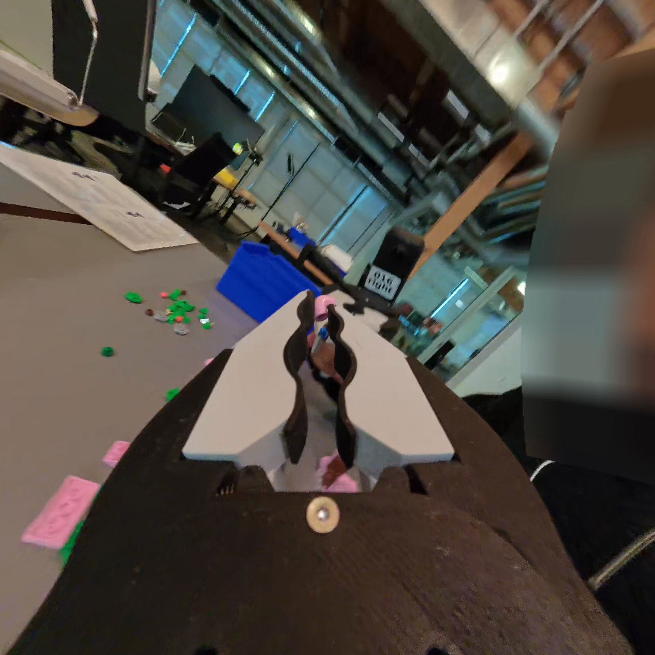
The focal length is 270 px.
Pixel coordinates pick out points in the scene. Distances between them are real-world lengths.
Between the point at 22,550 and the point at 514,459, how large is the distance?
0.656ft

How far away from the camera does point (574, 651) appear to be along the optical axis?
0.037 m

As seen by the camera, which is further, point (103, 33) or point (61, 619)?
point (103, 33)

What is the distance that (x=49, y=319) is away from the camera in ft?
0.727

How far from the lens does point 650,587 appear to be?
0.188 metres

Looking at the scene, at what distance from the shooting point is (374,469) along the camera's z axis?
0.235 feet

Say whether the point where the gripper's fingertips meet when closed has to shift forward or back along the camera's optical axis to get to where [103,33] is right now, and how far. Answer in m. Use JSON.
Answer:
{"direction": "forward", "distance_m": 0.096}

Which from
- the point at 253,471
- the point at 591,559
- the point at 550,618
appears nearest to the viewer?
the point at 550,618

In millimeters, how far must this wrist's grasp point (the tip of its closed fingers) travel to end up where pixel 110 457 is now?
166

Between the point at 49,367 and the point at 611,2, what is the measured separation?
11.495 ft

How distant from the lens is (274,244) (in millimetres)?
1889

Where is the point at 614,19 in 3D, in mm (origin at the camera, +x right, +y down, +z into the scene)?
(2034, -2186, 1949)

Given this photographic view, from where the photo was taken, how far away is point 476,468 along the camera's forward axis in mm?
62

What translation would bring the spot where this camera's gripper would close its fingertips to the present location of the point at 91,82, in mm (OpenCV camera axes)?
(-214, -209, 97)

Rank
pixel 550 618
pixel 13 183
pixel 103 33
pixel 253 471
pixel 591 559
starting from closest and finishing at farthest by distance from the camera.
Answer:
pixel 550 618, pixel 253 471, pixel 591 559, pixel 103 33, pixel 13 183

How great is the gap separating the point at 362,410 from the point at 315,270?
5.635 feet

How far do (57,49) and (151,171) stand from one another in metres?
2.243

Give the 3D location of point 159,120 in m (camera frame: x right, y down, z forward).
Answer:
(-2.128, -2.625, 3.487)

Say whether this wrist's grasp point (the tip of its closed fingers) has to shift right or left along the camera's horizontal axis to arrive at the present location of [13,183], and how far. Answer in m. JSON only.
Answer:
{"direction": "left", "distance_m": 0.381}

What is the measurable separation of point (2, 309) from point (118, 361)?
0.080m

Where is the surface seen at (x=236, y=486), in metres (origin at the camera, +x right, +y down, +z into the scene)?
(-0.020, 0.035, 0.060)

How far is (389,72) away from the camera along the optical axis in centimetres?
365.4

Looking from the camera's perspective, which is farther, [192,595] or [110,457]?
[110,457]

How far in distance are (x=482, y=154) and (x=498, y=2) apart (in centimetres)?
133.3

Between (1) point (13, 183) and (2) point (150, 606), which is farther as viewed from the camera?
(1) point (13, 183)

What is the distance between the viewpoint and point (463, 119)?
8.134 ft

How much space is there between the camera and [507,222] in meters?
3.421
